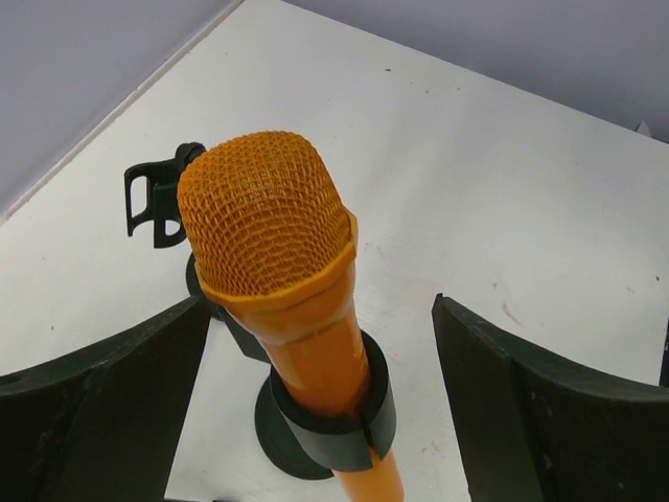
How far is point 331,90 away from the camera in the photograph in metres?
0.578

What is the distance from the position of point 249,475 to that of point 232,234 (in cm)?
32.8

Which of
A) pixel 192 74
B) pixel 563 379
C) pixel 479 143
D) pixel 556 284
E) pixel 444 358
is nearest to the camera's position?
pixel 563 379

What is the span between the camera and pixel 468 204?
1.634 feet

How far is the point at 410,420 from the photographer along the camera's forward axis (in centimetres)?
38.2

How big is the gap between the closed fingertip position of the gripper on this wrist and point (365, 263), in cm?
30.9

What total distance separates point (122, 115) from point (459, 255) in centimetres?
47.1

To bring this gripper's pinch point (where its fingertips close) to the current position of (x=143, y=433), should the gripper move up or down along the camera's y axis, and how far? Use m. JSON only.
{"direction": "down", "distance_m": 0.025}

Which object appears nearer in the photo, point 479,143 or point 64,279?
point 64,279

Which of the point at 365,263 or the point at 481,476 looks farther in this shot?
the point at 365,263

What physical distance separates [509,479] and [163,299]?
0.406 metres

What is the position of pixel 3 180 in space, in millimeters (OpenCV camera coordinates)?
(-382, -86, 463)

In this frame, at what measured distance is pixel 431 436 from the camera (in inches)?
14.83

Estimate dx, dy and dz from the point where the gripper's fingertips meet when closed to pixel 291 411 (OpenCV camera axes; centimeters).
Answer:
(-1.1, 3.9, 0.2)

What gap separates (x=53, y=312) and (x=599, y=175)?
0.663 metres

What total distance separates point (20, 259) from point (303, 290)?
0.475 metres

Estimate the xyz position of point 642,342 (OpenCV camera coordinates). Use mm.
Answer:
(322, 91, 427)

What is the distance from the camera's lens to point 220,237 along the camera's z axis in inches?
3.97

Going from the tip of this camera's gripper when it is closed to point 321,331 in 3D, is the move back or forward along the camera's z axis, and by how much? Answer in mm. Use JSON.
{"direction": "back", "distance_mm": 28}

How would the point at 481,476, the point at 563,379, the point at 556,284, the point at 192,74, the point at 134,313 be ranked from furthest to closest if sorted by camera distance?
1. the point at 192,74
2. the point at 556,284
3. the point at 134,313
4. the point at 481,476
5. the point at 563,379

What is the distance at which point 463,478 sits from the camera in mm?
362

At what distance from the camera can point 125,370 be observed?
92mm

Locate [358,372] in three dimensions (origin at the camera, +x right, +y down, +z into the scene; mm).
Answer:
(7, 42, 146)

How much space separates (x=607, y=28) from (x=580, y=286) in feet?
1.134

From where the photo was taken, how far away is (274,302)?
0.349 feet

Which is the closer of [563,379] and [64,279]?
[563,379]

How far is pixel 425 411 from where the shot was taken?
0.387 metres
